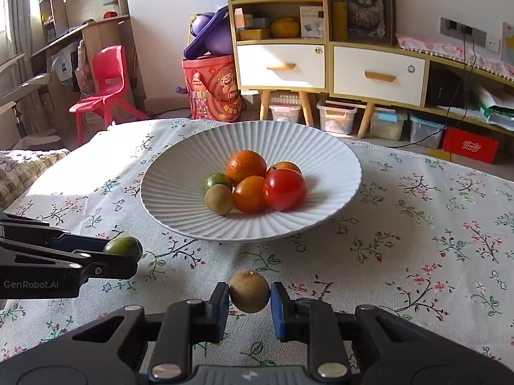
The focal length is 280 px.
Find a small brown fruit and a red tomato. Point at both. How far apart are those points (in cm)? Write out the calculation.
Small brown fruit: at (250, 290), depth: about 12.7 cm
Red tomato: at (285, 189), depth: about 22.4 cm
Gap across the image: about 6.5 cm
Depth gap = 22.4 - 12.7 = 9.7 cm
Distance = sqrt(gap across the image^2 + depth gap^2) = sqrt(6.5^2 + 9.7^2) = 11.7 cm
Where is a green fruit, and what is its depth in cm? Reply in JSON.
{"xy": [122, 245], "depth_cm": 19.8}
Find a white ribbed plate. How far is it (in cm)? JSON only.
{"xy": [172, 194], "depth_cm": 26.2}
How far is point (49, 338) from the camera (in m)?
0.17
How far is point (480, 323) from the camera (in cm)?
15.1
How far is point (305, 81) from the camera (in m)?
1.01
